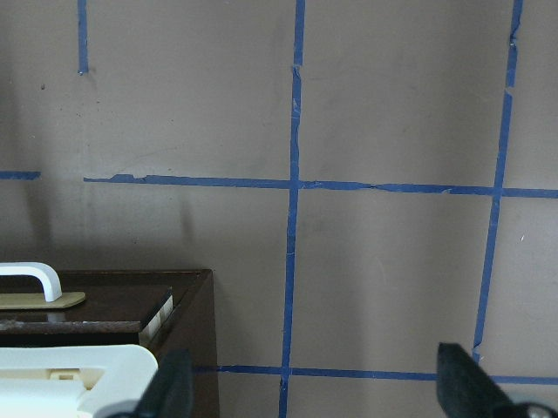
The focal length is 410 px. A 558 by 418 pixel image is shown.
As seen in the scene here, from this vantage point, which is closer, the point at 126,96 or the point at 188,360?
the point at 188,360

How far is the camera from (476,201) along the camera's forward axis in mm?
476

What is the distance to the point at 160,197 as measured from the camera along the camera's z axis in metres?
0.48

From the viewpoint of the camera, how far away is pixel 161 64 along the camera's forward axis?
18.08 inches

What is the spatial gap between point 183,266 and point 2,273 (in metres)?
0.19

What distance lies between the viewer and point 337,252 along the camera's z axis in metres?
0.49

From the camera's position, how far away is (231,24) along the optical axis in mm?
450

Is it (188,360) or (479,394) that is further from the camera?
(188,360)

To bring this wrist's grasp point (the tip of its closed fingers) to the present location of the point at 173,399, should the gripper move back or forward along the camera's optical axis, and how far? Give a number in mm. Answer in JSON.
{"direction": "back", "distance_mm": 39}

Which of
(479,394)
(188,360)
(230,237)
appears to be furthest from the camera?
(230,237)

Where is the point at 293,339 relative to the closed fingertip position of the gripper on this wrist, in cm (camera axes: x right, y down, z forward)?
(0.4, 10.6, 35.0)

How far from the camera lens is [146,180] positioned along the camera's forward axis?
48.2 centimetres

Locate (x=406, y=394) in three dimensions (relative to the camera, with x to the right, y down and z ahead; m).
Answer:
(0.161, 0.239, 0.519)

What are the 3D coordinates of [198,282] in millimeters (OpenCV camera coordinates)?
(-92, 82, 452)

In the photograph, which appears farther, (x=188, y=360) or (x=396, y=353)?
(x=396, y=353)

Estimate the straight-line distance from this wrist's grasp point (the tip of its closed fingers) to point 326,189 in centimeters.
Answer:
33.1

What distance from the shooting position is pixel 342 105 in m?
0.46

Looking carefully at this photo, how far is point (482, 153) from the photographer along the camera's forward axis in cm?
46.6

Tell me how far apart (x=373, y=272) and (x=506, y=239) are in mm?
162

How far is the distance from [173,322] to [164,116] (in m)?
0.24

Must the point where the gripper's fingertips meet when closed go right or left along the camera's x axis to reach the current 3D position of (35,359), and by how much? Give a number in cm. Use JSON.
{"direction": "left", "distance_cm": 17.5}

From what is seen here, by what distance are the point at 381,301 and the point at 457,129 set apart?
22.3 centimetres

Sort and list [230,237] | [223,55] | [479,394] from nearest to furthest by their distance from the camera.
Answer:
[479,394] < [223,55] < [230,237]

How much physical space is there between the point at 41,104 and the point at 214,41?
215 mm

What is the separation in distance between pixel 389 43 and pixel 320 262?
26.3 centimetres

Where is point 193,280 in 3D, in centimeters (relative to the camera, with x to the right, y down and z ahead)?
(-9.8, 8.2, 46.0)

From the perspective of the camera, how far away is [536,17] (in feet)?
1.45
